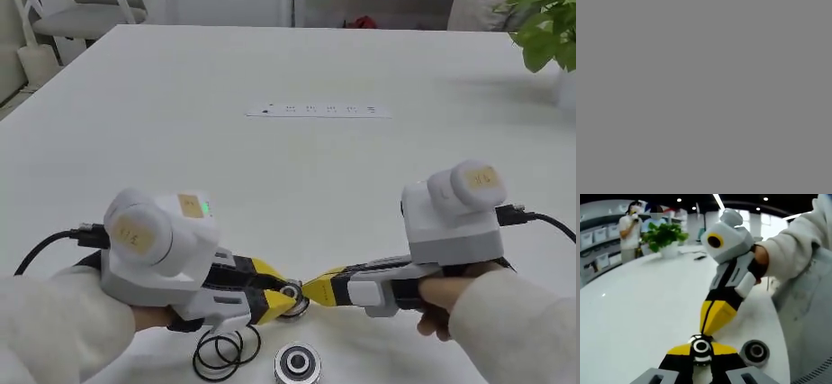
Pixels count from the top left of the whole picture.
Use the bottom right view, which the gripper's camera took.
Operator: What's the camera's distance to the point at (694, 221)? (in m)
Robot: 4.409 meters
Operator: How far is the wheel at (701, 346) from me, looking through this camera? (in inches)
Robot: 4.7 inches
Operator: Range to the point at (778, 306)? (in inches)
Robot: 8.9 inches
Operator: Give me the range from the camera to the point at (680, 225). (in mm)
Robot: 697 millimeters
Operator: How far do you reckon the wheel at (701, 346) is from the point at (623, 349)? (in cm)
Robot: 13.3 centimeters
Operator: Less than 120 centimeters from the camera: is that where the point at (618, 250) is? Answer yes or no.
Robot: no
